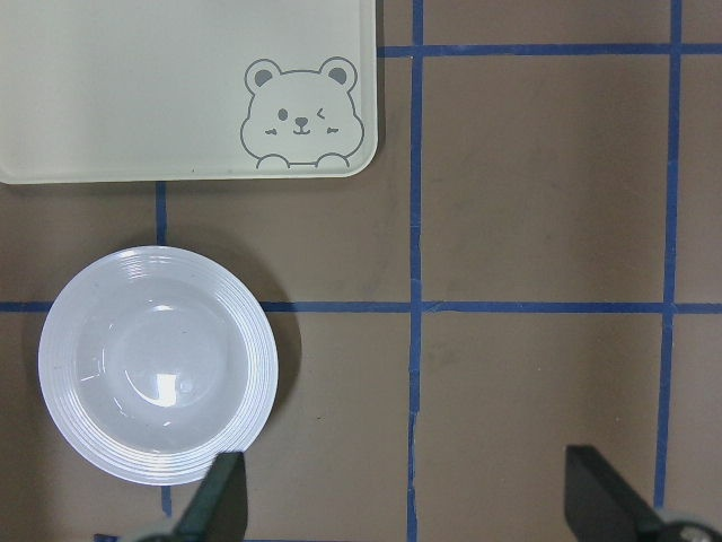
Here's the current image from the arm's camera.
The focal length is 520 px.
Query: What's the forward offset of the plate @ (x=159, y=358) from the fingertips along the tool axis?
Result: For the fingertips to be even with the plate @ (x=159, y=358), the arm must advance 34.1 cm.
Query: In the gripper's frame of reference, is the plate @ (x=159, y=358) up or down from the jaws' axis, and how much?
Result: The up/down move of the end effector in its own frame that lines it up with the plate @ (x=159, y=358) is 6.5 cm down.
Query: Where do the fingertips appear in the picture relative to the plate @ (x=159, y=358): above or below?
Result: The fingertips appear below the plate @ (x=159, y=358) in the picture.
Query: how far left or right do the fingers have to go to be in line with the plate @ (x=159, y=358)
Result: The side-to-side move that centers the gripper on the plate @ (x=159, y=358) is 21.0 cm to the left.
